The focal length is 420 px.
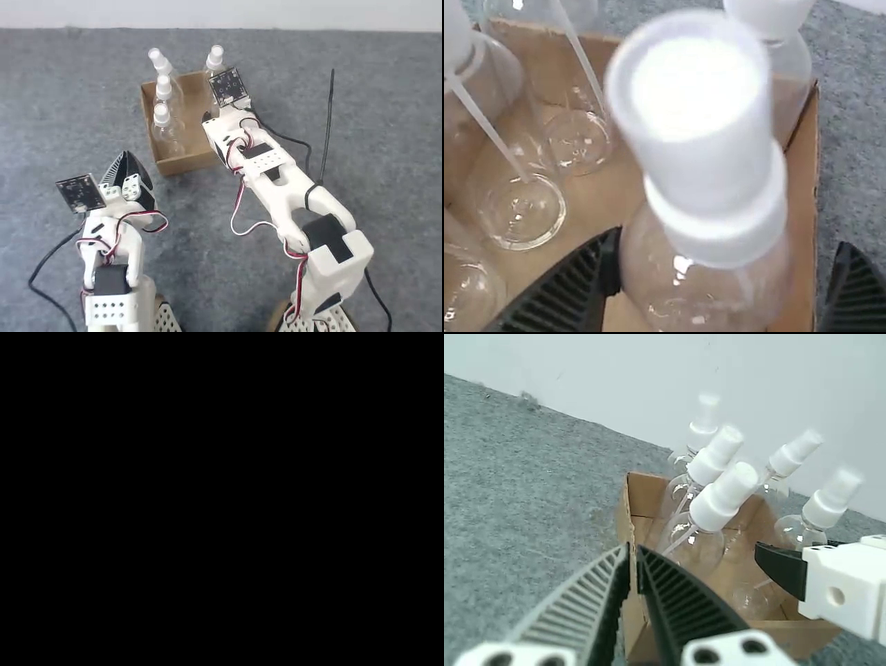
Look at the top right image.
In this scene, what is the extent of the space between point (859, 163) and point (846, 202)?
0.088 ft

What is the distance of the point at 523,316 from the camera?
8.5 cm

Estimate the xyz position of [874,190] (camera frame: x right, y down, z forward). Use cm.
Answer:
(11.9, 1.4, 24.5)

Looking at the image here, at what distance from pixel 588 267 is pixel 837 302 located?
58 millimetres

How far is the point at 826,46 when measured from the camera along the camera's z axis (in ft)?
0.967

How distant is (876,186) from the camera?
0.806ft

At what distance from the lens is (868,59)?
0.287 meters

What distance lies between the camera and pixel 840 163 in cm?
25.2

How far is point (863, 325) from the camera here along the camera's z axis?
8.9cm

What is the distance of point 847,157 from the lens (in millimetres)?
254

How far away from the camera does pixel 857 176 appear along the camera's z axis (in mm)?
249

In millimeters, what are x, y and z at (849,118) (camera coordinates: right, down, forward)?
(114, -30, 266)

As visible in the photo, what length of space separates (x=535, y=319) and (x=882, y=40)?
0.296 m

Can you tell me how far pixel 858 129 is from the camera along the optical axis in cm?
26.2

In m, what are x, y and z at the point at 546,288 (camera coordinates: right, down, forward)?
(-0.025, 0.026, 0.091)
